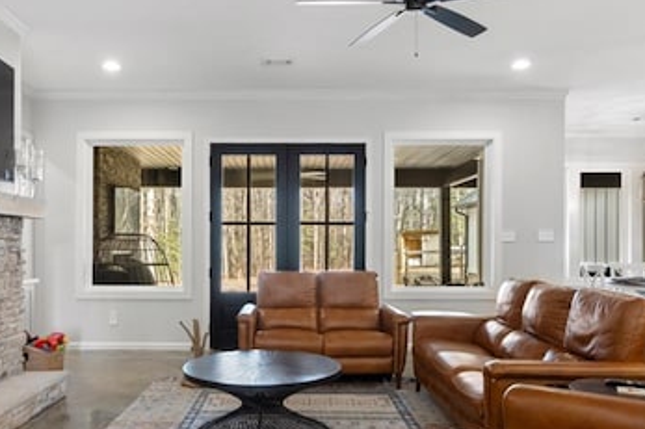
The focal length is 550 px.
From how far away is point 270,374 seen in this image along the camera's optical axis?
310cm

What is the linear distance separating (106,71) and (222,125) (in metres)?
1.27

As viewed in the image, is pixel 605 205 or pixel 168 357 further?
pixel 605 205

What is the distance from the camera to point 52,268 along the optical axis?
5501 mm

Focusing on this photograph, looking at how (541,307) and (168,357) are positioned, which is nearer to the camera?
(541,307)

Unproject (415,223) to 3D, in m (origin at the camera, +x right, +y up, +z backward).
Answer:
(1.01, -0.11, -6.26)

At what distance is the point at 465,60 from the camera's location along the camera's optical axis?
503cm

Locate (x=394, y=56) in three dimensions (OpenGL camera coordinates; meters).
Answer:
(0.60, 1.35, -4.88)

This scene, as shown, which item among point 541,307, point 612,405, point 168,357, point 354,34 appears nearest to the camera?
point 612,405

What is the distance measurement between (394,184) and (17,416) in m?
4.30

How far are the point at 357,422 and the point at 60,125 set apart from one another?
14.1 feet

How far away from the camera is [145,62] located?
4823mm

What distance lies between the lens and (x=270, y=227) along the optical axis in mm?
5796

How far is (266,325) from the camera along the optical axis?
15.1ft

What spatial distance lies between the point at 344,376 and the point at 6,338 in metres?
2.60

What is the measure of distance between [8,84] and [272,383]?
2.77 m

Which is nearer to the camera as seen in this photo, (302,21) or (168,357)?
(302,21)

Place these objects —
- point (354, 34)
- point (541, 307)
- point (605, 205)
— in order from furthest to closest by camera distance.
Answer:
1. point (605, 205)
2. point (354, 34)
3. point (541, 307)

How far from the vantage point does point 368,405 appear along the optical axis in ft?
12.6

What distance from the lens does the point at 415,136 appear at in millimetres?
5933

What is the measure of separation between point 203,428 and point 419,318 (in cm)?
187

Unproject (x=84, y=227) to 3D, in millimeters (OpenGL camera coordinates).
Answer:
(-2507, -139, -5582)

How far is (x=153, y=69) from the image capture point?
5.03 meters
